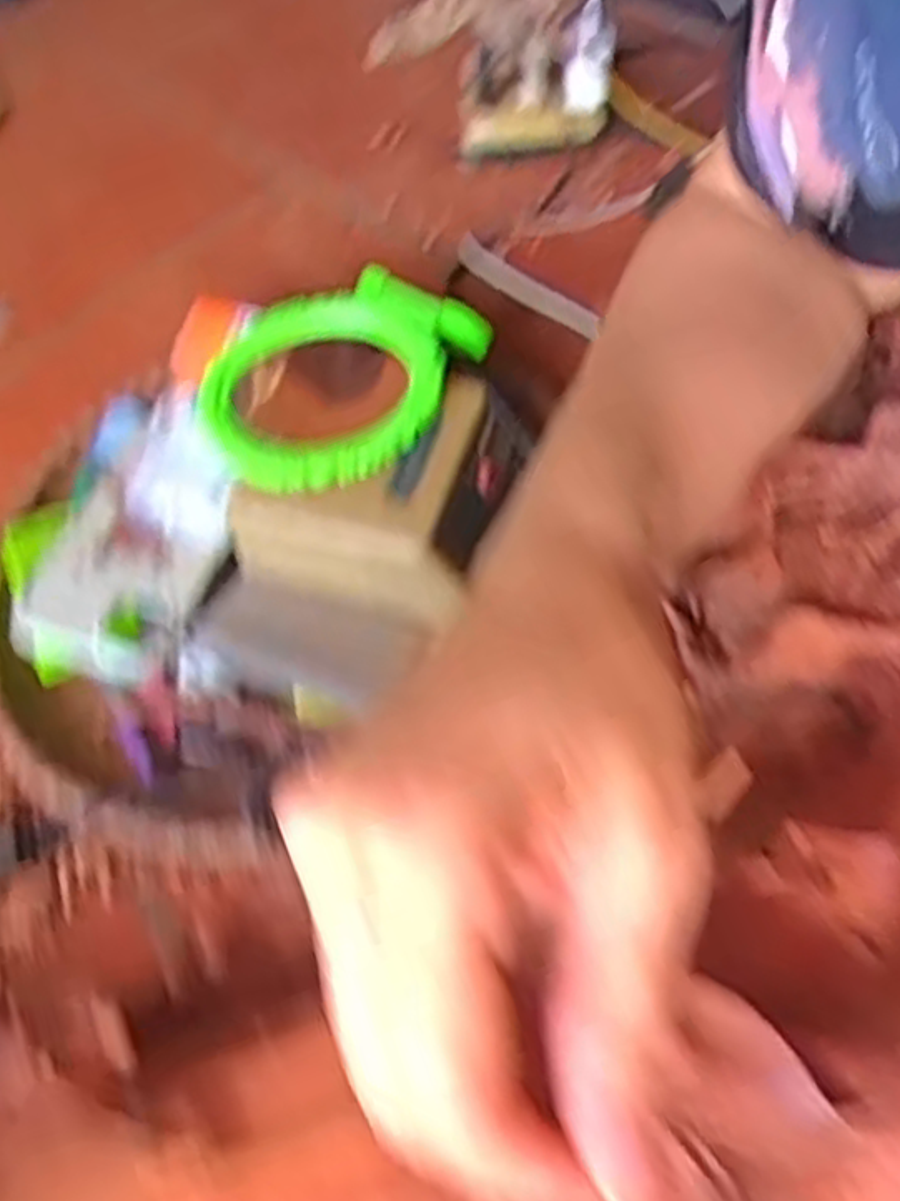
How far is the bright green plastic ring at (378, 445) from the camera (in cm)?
60.3
